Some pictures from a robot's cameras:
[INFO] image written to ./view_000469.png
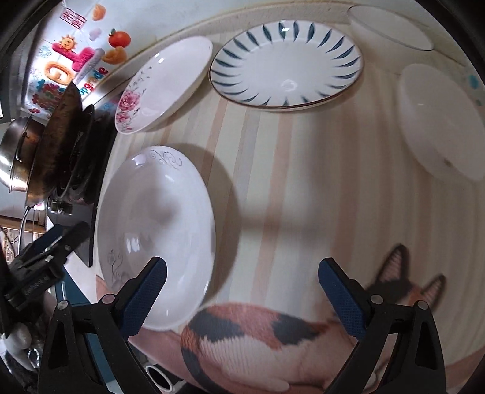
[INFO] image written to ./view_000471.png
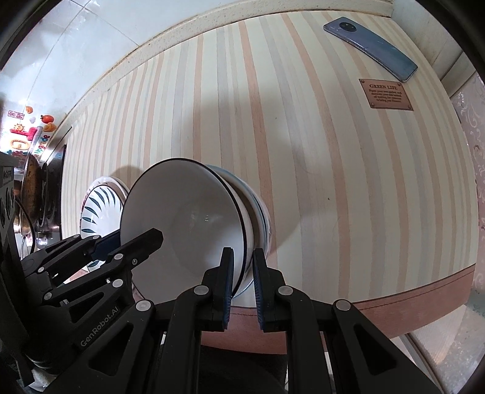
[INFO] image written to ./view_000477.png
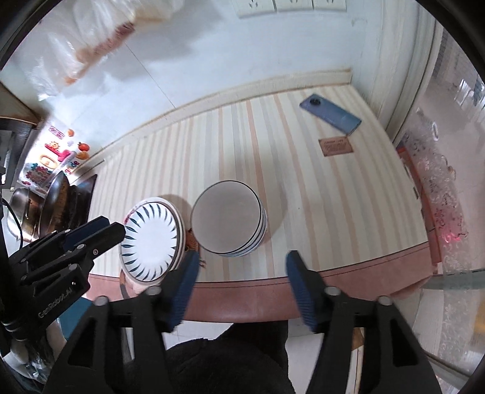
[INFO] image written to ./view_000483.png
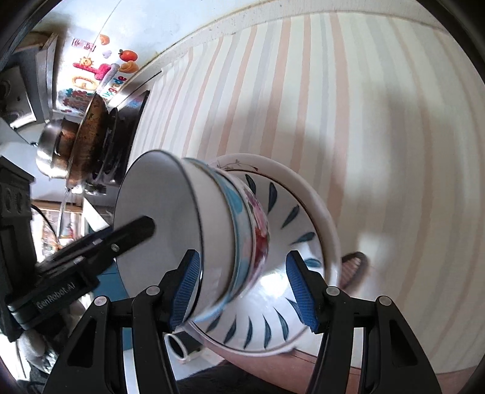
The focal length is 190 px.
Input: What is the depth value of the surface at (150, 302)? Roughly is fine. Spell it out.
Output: Six centimetres.
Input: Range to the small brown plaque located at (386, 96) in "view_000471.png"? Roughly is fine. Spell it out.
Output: Seventeen centimetres.
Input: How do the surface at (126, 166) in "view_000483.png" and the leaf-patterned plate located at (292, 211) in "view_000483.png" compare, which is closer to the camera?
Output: The leaf-patterned plate located at (292, 211) in "view_000483.png".
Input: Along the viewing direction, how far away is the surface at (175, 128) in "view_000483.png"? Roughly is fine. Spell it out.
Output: Thirty-two centimetres.
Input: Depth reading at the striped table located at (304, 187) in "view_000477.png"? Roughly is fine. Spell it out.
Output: Thirty-seven centimetres.
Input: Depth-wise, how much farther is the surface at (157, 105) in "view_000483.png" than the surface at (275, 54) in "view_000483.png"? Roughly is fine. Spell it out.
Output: Seventeen centimetres.
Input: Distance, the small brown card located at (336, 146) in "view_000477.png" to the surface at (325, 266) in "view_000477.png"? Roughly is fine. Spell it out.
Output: Twenty-six centimetres.
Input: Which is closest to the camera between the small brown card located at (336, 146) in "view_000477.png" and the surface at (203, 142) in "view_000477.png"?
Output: The small brown card located at (336, 146) in "view_000477.png".
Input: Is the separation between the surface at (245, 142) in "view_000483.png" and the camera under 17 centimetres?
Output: No.
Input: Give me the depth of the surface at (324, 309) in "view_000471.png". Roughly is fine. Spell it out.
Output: Six centimetres.
